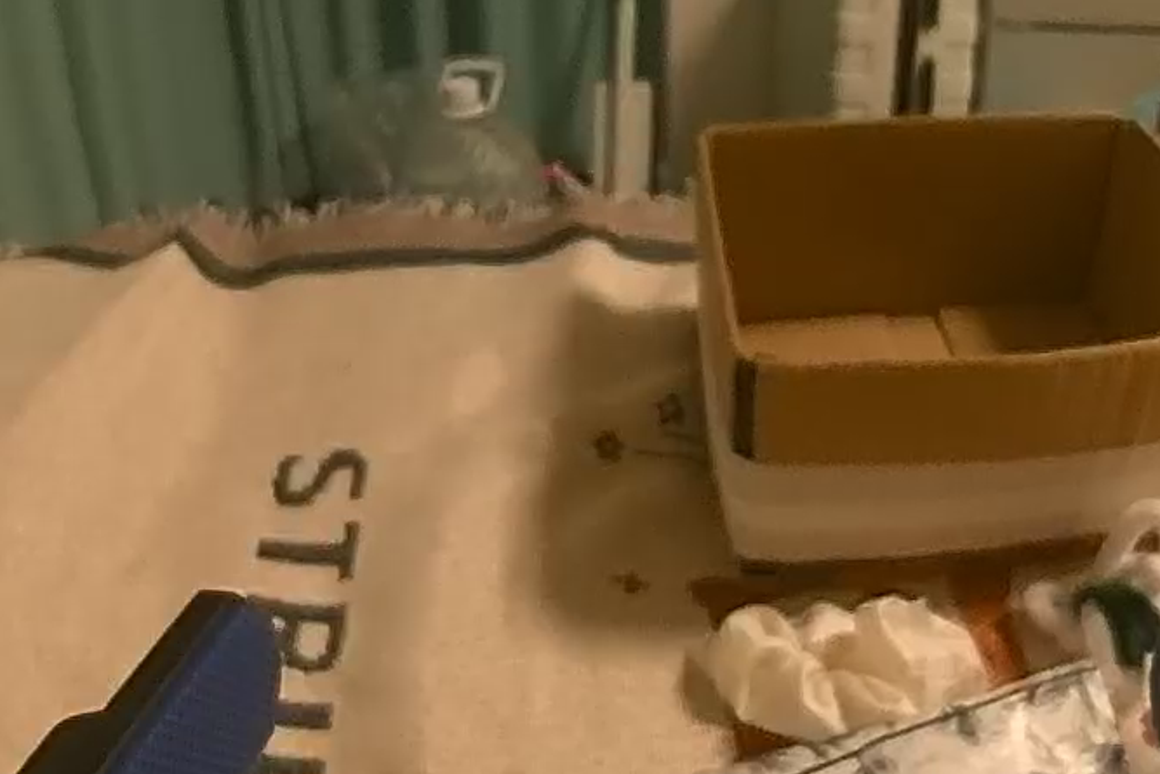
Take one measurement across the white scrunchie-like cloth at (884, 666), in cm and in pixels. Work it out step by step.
Physical size: about 9.6 cm
Edge pixels: (698, 679), (985, 660)
Size in the image = sqrt((985 - 698)^2 + (679 - 660)^2) = 288 px
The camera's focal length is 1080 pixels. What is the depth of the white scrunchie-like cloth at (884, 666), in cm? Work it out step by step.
Depth = focal length * physical size / size in the image = 1080 * 9.6 / 288 = 36.0 cm
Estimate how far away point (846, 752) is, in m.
0.26
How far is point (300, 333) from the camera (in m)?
0.51
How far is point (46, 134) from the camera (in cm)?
121.9
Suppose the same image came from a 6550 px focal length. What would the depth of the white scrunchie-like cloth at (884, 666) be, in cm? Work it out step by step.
Depth = focal length * physical size / size in the image = 6550 * 9.6 / 288 = 218.3 cm
